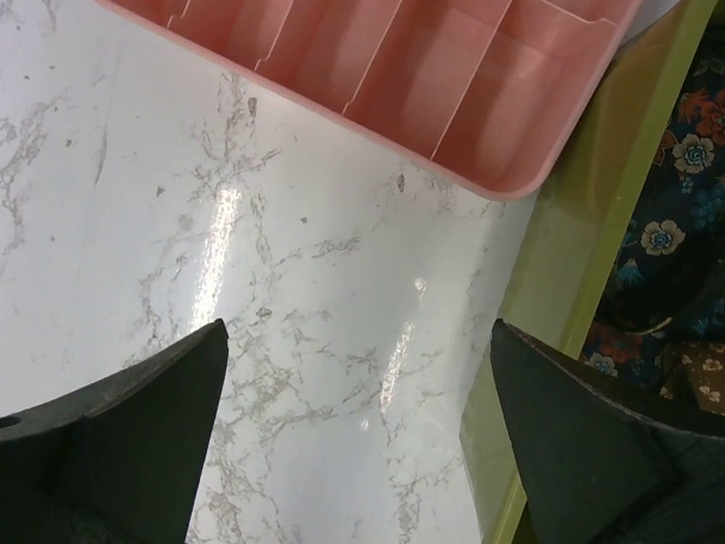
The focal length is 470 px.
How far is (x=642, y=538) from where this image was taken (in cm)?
7.2

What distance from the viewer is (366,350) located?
37.8cm

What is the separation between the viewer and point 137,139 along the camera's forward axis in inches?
14.48

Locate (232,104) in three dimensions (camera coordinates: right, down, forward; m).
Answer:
(-0.100, -0.130, 0.358)

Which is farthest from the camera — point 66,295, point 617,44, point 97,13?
point 66,295

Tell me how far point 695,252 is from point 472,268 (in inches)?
5.83

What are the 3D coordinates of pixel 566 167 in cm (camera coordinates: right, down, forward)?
(12.2, -6.3, 27.8)

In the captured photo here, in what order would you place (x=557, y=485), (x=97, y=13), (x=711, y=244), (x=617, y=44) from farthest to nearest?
(x=97, y=13)
(x=711, y=244)
(x=617, y=44)
(x=557, y=485)

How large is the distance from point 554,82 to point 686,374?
0.704ft

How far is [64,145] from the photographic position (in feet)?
1.224

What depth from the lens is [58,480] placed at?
0.068 m

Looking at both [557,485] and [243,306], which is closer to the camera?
[557,485]

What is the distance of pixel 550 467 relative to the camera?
0.103 meters

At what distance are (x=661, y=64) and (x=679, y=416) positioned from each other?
166 millimetres

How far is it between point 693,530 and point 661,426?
13mm

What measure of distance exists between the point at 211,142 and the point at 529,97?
243 millimetres

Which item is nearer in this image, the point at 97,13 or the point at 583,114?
the point at 583,114

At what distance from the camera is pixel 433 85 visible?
0.341 metres

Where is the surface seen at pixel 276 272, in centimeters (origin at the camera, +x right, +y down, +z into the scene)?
(-6.9, 0.0, 37.4)

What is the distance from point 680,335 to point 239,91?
0.368 metres

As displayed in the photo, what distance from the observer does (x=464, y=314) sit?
368 millimetres

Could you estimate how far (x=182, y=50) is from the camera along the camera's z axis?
13.98 inches
